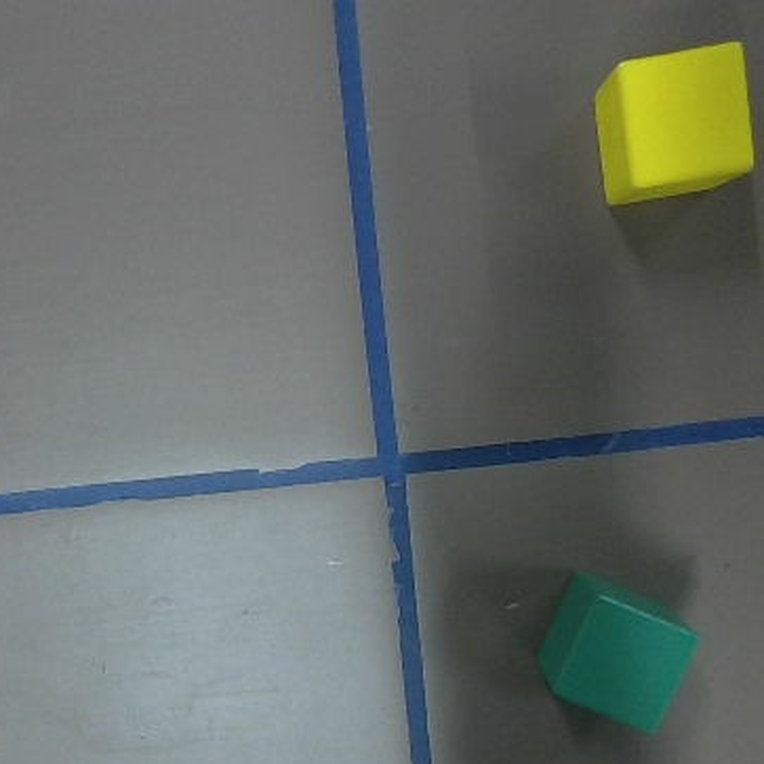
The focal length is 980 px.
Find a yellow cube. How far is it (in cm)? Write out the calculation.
Pixel: (672, 114)
Edge pixels: (598, 136), (747, 110)
Span in the image = sqrt((747 - 598)^2 + (136 - 110)^2) = 151 px
Real span: about 6.0 cm
Distance from the camera = focal length * real span / span in the image = 980 * 6.0 / 151 = 38.9 cm
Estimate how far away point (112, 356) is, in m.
0.457
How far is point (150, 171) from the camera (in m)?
0.443
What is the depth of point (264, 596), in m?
0.473
